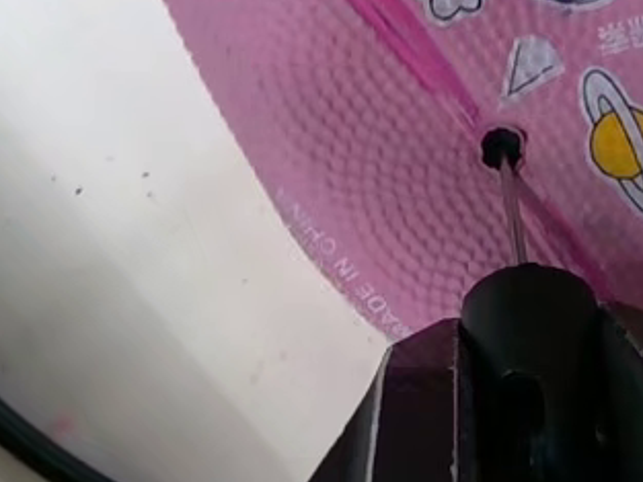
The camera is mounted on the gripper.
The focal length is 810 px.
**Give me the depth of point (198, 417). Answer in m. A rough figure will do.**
0.19 m

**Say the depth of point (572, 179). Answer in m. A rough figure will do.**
0.11 m

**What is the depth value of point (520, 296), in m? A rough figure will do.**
0.09 m

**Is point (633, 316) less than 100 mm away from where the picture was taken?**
Yes

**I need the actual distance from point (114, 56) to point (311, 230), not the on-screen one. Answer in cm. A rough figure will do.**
10 cm

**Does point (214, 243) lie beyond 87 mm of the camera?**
Yes

